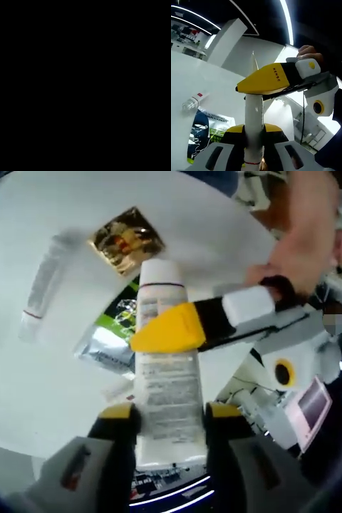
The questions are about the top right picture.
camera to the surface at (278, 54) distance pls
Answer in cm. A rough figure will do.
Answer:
251 centimetres
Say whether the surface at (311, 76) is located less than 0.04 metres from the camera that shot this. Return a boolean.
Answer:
false
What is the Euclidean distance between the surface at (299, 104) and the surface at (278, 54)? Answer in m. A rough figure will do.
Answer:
1.87 metres
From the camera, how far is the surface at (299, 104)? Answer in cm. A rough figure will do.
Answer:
209 centimetres
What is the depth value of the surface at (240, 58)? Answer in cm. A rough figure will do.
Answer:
300 centimetres
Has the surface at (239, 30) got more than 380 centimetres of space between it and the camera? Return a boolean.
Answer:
false
